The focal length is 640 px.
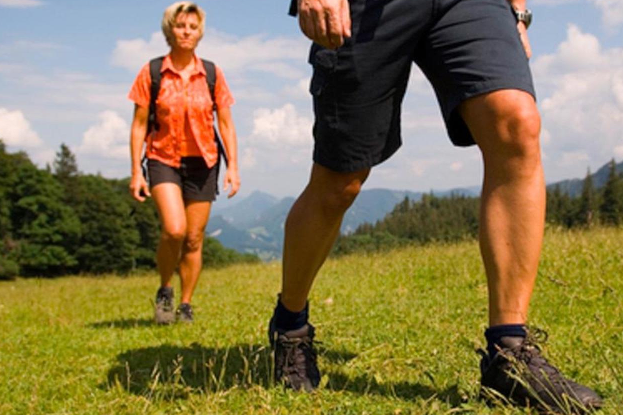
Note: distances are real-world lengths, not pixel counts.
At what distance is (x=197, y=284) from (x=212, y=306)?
13.7 ft

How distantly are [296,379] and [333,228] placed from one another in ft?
2.40

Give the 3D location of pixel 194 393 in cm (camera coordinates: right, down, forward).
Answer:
(-57, 92, 324)

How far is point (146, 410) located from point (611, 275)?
4259mm

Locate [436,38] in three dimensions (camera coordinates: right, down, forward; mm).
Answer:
(499, -675, 2506)

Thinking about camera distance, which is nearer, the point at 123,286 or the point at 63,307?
the point at 63,307

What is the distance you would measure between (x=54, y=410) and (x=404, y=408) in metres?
1.87

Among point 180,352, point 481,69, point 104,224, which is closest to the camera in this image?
point 481,69

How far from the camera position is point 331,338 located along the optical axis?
4565 mm

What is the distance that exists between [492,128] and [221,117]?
166 inches

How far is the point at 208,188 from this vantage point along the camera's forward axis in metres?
6.20

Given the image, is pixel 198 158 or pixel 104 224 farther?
pixel 104 224

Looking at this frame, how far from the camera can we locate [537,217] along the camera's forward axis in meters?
2.49

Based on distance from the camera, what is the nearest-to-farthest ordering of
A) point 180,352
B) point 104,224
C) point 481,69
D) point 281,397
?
point 481,69 → point 281,397 → point 180,352 → point 104,224

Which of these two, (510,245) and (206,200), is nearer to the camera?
(510,245)

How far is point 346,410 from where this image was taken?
8.88 feet

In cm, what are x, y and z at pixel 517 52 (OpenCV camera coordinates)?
(83, -62, 250)

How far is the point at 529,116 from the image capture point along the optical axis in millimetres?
2358

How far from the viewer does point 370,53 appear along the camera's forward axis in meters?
2.47

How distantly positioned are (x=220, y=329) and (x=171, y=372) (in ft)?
5.40

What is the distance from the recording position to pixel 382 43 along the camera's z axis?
2.48 metres

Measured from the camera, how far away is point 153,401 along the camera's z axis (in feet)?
10.6

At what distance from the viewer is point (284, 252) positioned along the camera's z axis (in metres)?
2.87
